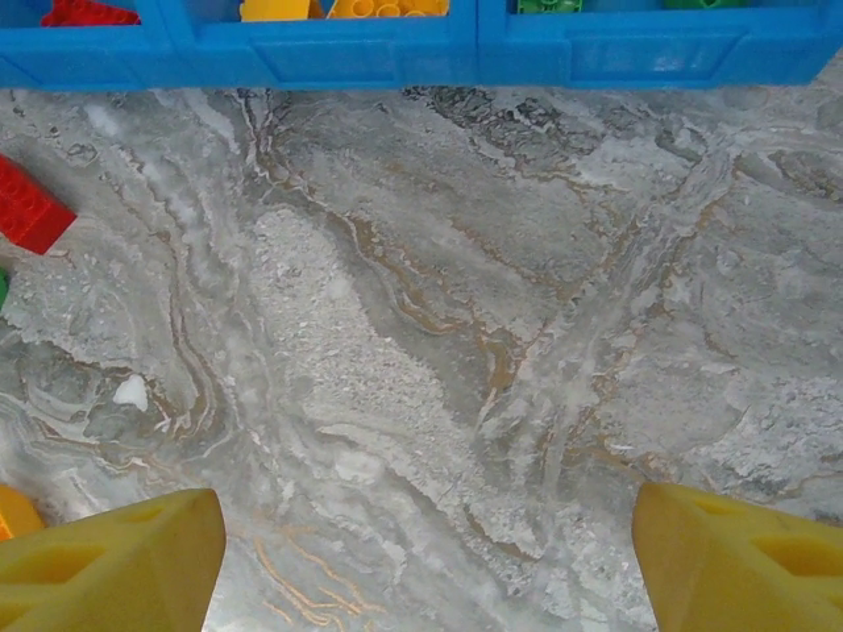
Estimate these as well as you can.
Measured from the camera, the red lego at pixel 33,217 is 29.2 centimetres away.
The approach-axis offset between the TCP and the blue bin at pixel 622,42 is 18.6 centimetres.
In the plane perpendicular to the gripper's axis, the tool must move to align with the blue bin at pixel 622,42 by 8.8 centimetres right and 8.5 centimetres up.
The lateral offset of the red lego at pixel 33,217 from the gripper fingertips is 22.4 centimetres left.
